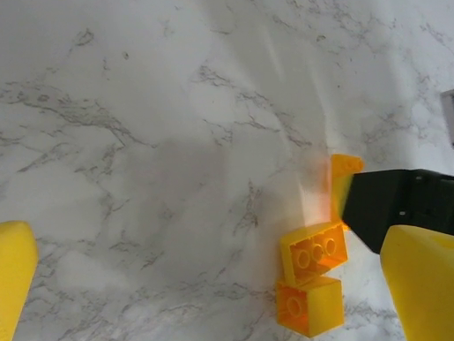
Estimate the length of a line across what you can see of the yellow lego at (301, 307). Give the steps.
Actual span: about 4.7 cm
Opposite edges: (277, 310), (342, 304)
Span in the image = sqrt((342 - 277)^2 + (310 - 304)^2) = 65 px
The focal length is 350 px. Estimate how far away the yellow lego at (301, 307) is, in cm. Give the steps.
Depth = focal length * actual span / span in the image = 350 * 4.7 / 65 = 25.3 cm
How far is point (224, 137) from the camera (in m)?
0.253
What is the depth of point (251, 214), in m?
0.258
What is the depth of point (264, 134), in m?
0.275
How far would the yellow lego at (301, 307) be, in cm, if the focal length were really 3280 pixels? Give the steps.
Depth = focal length * actual span / span in the image = 3280 * 4.7 / 65 = 237.2 cm
